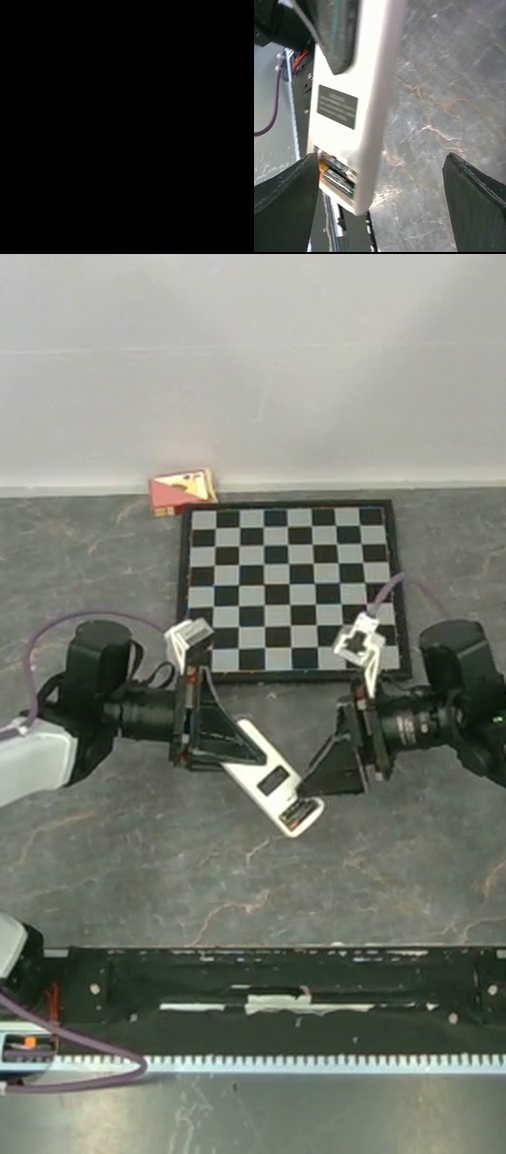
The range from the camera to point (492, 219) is 8.1 centimeters.
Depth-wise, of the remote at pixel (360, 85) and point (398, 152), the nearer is the remote at pixel (360, 85).
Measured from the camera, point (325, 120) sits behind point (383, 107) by 2.3 centimeters.
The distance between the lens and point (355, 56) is 13.8 centimeters.
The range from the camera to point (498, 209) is 7.7 centimeters.
